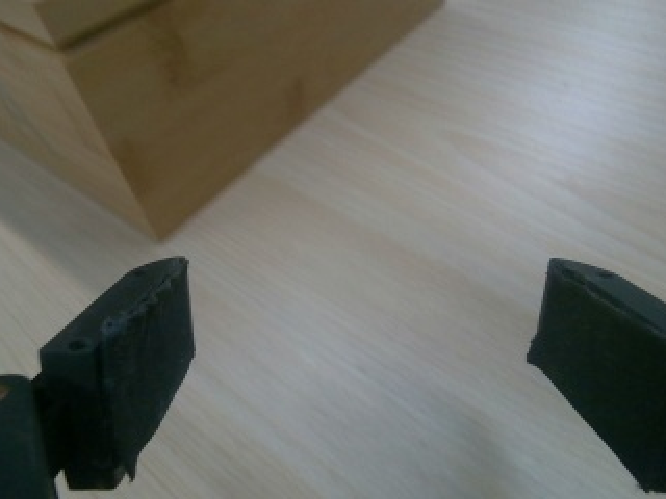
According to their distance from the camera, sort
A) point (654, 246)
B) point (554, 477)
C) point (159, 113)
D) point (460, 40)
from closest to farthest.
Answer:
point (554, 477) → point (159, 113) → point (654, 246) → point (460, 40)

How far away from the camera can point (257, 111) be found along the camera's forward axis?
0.177 m

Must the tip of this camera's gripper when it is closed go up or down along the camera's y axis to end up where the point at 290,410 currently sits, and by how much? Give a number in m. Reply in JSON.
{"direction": "down", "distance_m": 0.040}

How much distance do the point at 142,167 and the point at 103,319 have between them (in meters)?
0.089

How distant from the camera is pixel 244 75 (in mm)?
163

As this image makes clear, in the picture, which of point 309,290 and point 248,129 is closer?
point 309,290

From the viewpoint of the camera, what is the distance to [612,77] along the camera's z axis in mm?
224

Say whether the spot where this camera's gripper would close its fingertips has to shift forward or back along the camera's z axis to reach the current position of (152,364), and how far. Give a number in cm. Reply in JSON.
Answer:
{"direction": "back", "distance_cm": 3.7}

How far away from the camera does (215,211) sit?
0.177m

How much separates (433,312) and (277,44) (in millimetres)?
114

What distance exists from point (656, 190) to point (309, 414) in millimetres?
158

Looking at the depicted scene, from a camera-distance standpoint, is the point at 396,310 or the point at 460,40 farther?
the point at 460,40

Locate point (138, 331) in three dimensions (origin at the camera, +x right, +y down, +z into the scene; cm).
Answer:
(-3.1, 1.3, 7.0)

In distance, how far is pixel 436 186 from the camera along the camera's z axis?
0.182 m

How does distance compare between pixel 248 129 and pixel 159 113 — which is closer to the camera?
pixel 159 113

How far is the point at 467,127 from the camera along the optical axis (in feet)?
0.667

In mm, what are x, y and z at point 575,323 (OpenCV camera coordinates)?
(44, 14, 84)

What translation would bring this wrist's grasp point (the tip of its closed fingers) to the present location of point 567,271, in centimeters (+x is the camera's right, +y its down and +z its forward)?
(3.8, -0.2, -2.6)

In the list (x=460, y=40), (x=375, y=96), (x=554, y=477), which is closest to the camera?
(x=554, y=477)

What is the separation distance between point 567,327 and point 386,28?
19.3cm

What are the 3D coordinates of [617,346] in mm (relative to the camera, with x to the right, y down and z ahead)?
(46, 16, 74)

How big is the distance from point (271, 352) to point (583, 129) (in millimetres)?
166

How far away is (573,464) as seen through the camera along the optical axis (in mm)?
120

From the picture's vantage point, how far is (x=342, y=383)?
0.135 m

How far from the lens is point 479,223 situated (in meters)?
0.170

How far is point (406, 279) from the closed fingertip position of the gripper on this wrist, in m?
0.047

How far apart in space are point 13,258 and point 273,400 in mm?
115
